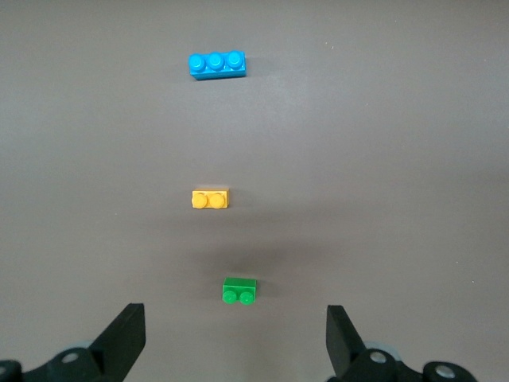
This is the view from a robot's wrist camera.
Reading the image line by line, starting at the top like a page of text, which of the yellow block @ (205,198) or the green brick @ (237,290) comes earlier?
The yellow block.
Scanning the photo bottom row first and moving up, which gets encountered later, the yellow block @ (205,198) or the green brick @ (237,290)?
The yellow block.
